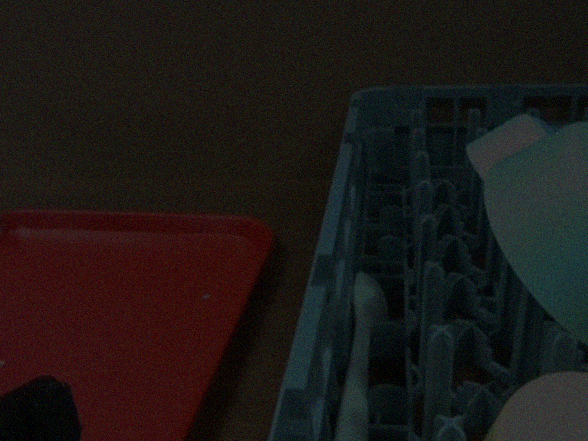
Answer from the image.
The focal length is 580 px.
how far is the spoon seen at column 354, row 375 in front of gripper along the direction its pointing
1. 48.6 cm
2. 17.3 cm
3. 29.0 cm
2.
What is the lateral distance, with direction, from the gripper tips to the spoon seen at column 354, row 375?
0.4 cm right
